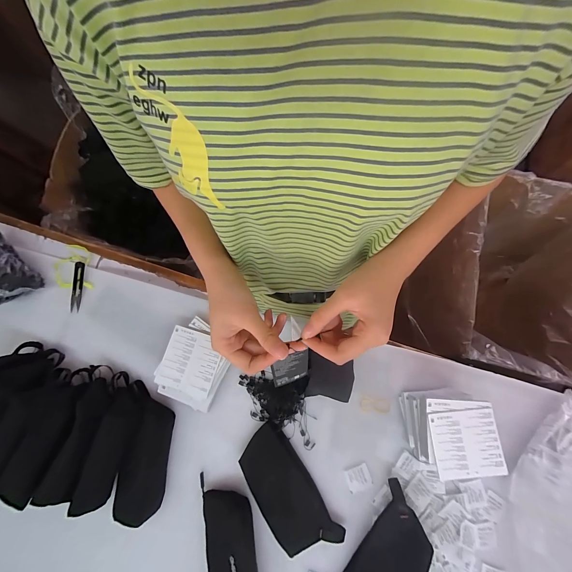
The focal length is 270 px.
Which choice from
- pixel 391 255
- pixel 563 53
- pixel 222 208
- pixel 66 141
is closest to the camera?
pixel 563 53

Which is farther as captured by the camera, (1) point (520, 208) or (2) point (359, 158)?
(1) point (520, 208)

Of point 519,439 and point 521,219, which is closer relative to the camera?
point 519,439

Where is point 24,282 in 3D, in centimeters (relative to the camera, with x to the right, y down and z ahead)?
(-51.2, -0.6, 53.0)

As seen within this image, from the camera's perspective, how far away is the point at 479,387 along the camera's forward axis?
504mm

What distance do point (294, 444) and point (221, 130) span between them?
50.3cm

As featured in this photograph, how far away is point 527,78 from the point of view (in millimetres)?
158

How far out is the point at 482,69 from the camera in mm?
145

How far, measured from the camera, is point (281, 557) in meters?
0.462

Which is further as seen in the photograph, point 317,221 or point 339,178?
point 317,221

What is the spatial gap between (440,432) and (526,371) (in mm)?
492

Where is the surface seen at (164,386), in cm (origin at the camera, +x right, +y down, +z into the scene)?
(-22.0, 18.2, 49.1)

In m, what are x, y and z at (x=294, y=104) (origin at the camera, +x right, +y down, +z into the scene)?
(0.006, -0.119, 0.176)

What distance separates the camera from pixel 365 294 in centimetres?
24.9

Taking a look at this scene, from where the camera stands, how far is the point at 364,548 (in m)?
0.450

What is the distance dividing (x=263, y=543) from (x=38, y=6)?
0.696 metres

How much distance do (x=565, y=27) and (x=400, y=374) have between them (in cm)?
49.6

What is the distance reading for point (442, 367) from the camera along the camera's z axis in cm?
52.3

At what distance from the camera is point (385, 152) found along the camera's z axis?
0.178 meters

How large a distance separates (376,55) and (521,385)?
616 millimetres

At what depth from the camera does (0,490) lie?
0.421m

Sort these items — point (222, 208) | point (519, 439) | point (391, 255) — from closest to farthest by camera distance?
point (222, 208), point (391, 255), point (519, 439)

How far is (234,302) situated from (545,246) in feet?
4.444
